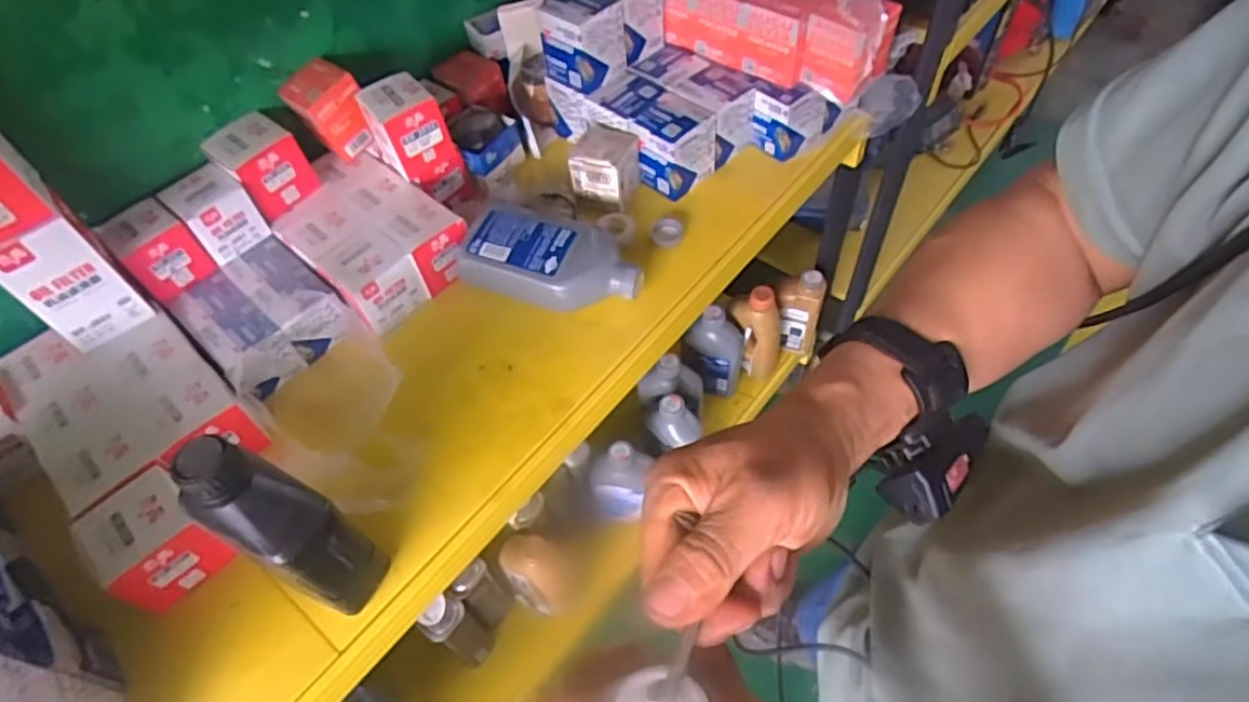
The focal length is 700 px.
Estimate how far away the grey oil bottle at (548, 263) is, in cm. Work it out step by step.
Edge pixels: (466, 238), (640, 287)
Real span ≈ 22.1 cm
Span in pixels = sqrt((640 - 466)^2 + (287 - 238)^2) = 181 px
Depth = focal length * real span / span in pixels = 700 * 22.1 / 181 = 85.5 cm
